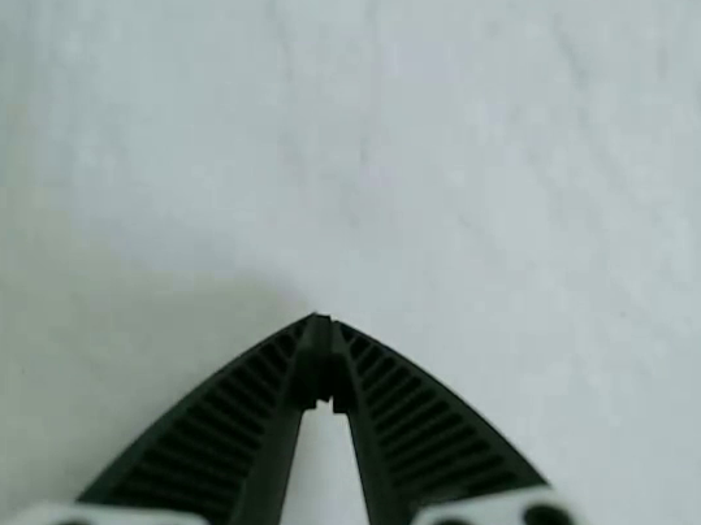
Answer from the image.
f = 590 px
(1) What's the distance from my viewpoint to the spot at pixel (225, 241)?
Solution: The spot at pixel (225, 241) sits about 142 millimetres away.
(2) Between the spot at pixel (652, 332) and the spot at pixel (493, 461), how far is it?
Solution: The distance is about 74 millimetres.
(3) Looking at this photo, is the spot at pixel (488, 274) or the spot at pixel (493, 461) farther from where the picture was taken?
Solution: The spot at pixel (488, 274) is further away.
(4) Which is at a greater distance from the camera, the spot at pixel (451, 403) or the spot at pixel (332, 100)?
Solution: The spot at pixel (332, 100) is further away.
